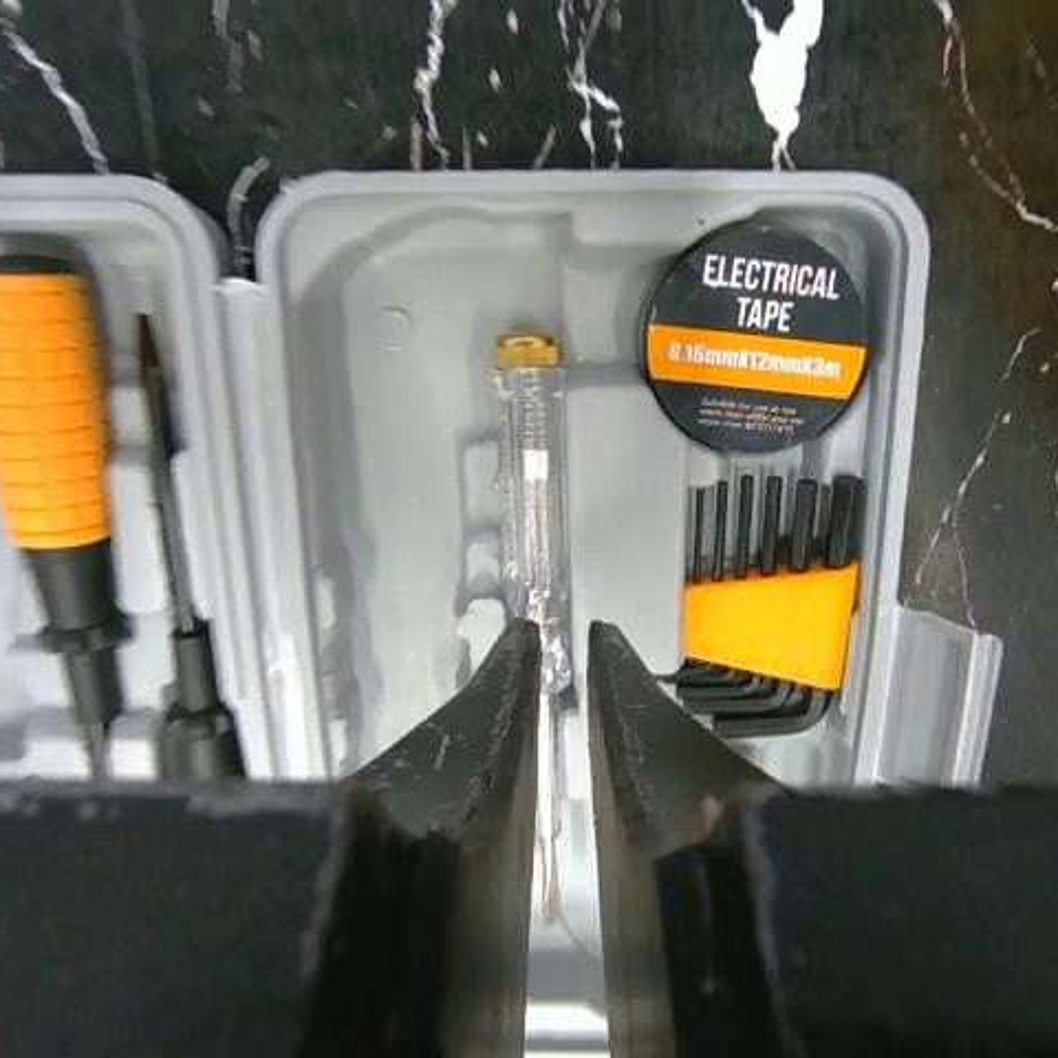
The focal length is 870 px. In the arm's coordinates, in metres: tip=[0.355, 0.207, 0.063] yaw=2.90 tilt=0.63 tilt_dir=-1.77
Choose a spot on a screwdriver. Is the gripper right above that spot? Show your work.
Screwdriver: at (31, 336)
Where the gripper would land: (574, 595)
Offset right in the picture ≈ -0.100 m
Offset up in the picture ≈ 0.054 m
Picture right, in the arm's axes = (cos(yaw), sin(yaw)) = (cos(2.90), sin(2.90)) = (-0.971, 0.239)
Picture up, in the arm's axes = (-sin(yaw), cos(yaw)) = (-0.239, -0.971)
Move = offset right × picture right + offset up × picture up = -0.100 × (-0.971, 0.239) + 0.054 × (-0.239, -0.971) = (0.084, -0.076) m
Goal = tip + move = (0.355, 0.207) + (0.084, -0.076) = (0.439, 0.131) m
Length of the move = √(0.084² + (-0.076)²) = 0.113 m
Lined up (within 0.02 m)? 0.113 ≥ 0.02, so no
